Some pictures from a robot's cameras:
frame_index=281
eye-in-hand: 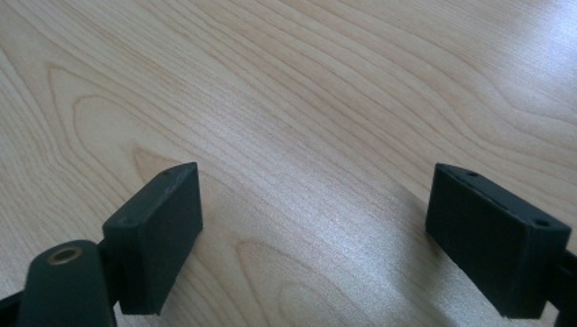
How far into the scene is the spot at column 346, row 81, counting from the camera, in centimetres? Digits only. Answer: 13.4
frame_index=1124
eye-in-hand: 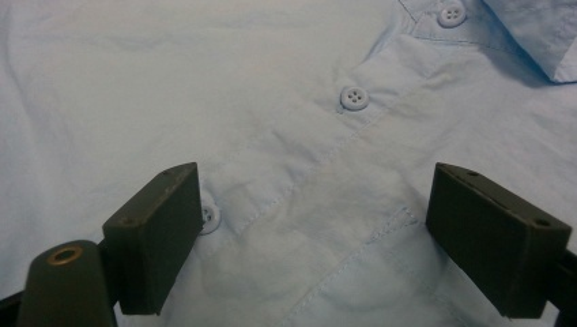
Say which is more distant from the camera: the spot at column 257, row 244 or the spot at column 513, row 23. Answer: spot at column 513, row 23
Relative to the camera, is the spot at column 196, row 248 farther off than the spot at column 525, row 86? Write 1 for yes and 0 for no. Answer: 0
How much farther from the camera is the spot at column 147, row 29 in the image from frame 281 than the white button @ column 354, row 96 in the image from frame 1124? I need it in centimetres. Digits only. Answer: 3.2
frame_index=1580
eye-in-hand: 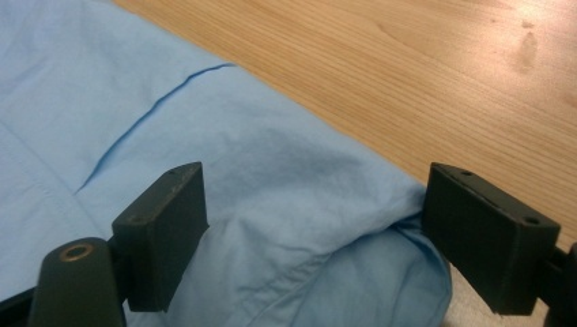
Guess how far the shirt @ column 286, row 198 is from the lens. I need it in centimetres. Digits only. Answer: 9.4
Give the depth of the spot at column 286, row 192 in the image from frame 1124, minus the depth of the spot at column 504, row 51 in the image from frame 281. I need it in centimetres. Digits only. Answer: -3.4
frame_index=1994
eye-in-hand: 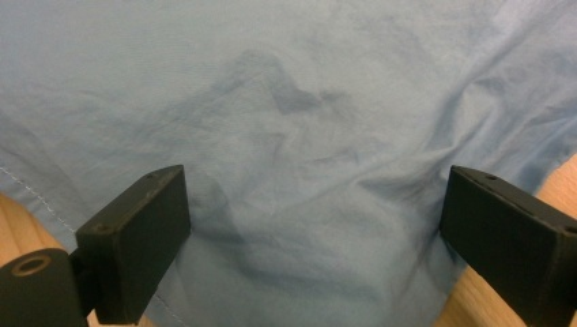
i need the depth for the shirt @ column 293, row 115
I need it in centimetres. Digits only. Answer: 12.8
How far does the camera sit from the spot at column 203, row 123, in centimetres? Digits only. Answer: 10.8
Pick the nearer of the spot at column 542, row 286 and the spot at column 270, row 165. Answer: spot at column 542, row 286
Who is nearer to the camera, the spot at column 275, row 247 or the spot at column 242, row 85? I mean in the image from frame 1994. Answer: spot at column 275, row 247
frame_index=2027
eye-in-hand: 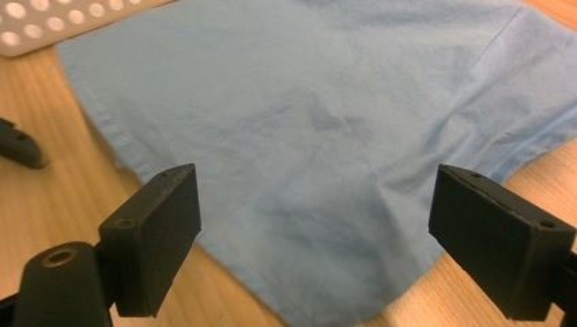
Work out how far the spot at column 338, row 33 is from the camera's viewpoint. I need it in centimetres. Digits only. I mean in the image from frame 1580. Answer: 15.4
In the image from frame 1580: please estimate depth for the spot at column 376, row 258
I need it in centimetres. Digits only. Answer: 8.5
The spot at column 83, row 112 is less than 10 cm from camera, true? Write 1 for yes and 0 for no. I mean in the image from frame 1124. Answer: 0
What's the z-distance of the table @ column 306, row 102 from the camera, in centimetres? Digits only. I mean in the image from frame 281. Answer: 12.8
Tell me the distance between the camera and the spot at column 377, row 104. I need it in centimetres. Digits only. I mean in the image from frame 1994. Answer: 11.6
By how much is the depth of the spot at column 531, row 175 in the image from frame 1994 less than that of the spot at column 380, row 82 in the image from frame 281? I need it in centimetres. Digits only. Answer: 3.6
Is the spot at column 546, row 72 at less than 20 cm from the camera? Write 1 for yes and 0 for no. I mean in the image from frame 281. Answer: 1
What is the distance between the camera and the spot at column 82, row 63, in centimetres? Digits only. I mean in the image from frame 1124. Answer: 15.3
